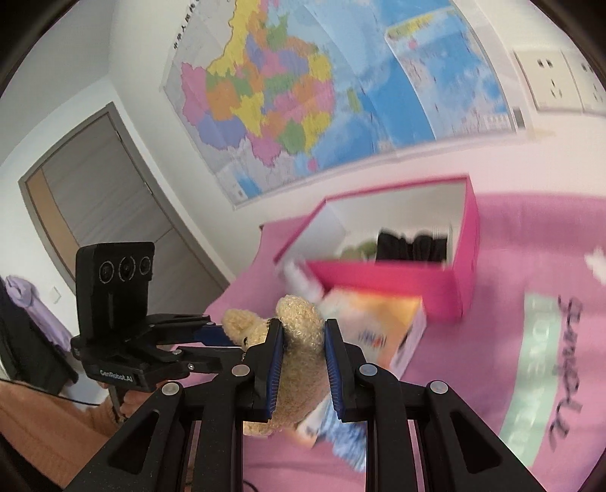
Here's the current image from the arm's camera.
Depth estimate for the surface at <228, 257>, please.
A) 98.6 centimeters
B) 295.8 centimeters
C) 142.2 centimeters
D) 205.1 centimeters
C
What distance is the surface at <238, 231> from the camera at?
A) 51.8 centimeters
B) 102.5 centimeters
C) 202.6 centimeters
B
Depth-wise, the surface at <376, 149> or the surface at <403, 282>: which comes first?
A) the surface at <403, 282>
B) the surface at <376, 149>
A
